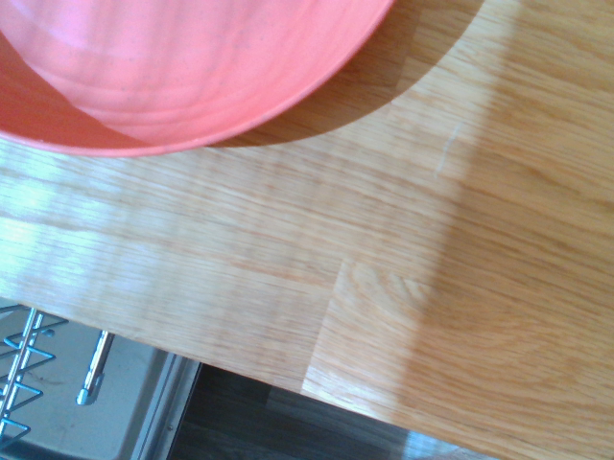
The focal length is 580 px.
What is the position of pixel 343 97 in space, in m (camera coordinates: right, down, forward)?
(0.015, -0.054, 0.245)

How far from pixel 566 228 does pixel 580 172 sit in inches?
0.94

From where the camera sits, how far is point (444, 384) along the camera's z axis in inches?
9.55

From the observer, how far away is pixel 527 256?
0.243 m

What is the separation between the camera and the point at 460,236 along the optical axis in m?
0.243

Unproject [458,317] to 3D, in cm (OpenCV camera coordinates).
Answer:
(6.2, 3.9, 24.3)

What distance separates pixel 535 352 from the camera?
24.3 cm

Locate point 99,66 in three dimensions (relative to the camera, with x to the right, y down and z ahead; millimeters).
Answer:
(-86, -65, 242)

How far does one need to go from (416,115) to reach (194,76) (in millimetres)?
93

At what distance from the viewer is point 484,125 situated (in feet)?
0.802

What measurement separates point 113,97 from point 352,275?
12.1 cm

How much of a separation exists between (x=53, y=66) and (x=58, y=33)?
0.015m

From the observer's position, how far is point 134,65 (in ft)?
0.791

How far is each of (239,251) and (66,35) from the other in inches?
4.52

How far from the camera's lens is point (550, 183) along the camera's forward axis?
243 mm

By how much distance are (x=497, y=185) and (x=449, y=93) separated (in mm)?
43

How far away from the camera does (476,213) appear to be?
24.3cm

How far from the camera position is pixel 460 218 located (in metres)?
0.243
